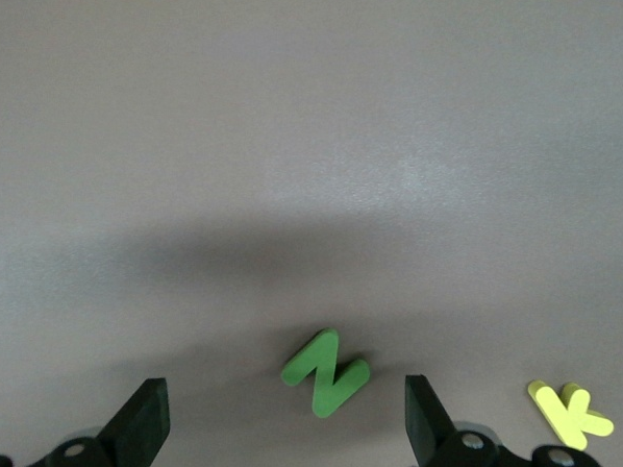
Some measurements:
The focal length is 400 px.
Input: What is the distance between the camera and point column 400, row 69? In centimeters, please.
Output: 18 cm
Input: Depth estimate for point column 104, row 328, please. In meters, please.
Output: 0.19 m
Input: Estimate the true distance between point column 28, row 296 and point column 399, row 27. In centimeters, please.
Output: 22 cm
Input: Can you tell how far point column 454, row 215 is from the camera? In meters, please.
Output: 0.18 m
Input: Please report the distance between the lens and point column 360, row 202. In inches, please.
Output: 7 in
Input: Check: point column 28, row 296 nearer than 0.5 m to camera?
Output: yes
